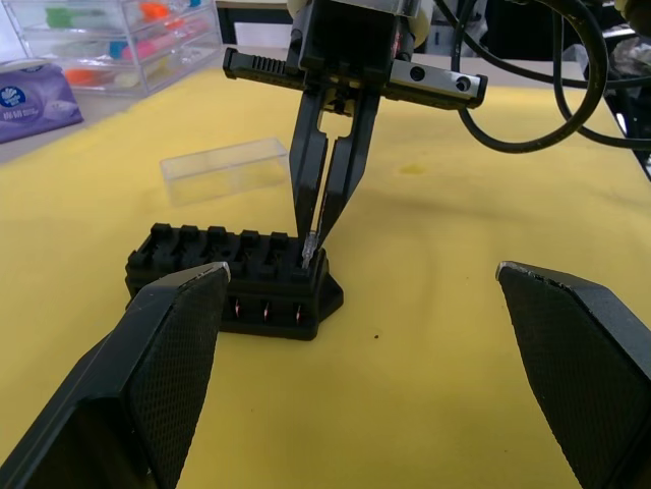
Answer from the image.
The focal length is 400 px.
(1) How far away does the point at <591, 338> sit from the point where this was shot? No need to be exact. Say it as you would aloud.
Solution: Seven centimetres
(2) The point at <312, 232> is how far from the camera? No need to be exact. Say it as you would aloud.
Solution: Nineteen centimetres
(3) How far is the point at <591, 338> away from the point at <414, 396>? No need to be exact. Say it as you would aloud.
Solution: Ten centimetres
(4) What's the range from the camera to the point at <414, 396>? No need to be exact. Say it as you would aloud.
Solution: Sixteen centimetres
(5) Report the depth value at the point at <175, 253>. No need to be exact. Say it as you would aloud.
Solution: Nineteen centimetres
